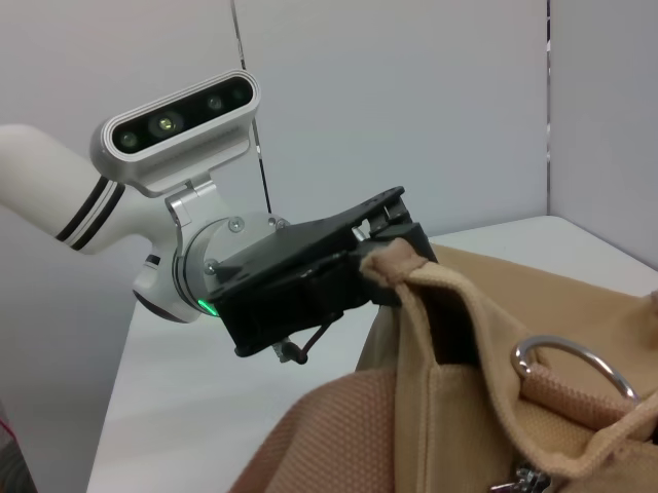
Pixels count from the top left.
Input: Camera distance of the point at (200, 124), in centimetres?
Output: Approximately 33.9cm.
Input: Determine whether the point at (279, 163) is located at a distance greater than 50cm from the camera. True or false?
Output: True.
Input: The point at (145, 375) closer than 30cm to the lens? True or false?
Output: False.
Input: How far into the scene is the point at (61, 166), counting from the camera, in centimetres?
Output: About 43.1cm from the camera.
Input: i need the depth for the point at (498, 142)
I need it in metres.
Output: Roughly 0.871m from the viewpoint.
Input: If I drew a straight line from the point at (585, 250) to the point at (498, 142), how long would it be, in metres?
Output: Roughly 0.192m in a straight line.
